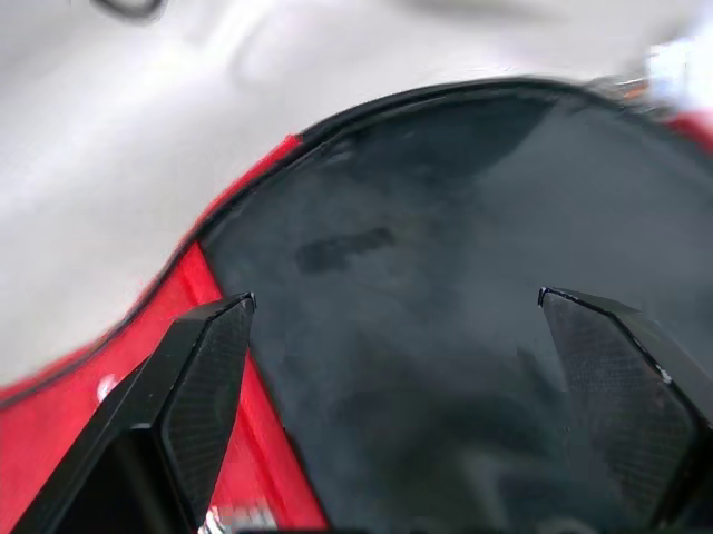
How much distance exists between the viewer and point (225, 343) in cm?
8.4

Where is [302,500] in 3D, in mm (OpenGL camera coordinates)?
(-13, -63, -118)

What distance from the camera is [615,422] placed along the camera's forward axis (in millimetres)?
76

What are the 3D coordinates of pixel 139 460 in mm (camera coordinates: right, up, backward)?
(-29, -27, -60)

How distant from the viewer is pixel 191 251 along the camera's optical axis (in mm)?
154

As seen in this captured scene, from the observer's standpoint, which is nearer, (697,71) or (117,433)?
(117,433)

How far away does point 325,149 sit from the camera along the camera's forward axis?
0.170 m

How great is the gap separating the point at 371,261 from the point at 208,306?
0.231 feet

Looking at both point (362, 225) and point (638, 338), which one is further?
point (362, 225)

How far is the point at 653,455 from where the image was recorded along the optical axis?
0.067 metres

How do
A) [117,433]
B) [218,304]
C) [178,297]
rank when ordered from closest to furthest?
[117,433] → [218,304] → [178,297]

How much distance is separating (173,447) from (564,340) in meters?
0.080

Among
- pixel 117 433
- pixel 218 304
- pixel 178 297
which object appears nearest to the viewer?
pixel 117 433

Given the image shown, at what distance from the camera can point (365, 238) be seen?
6.09 inches

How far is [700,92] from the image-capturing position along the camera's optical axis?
0.561 feet

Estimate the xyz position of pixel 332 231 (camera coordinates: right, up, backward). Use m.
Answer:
(-0.006, 0.012, -0.157)

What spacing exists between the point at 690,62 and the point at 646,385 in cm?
17.9

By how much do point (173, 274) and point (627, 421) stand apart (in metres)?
0.139

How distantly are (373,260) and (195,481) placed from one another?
0.094 meters

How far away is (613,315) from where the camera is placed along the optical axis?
78mm

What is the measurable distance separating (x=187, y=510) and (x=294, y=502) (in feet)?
0.194

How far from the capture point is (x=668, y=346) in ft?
0.229

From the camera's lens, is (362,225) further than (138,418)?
Yes
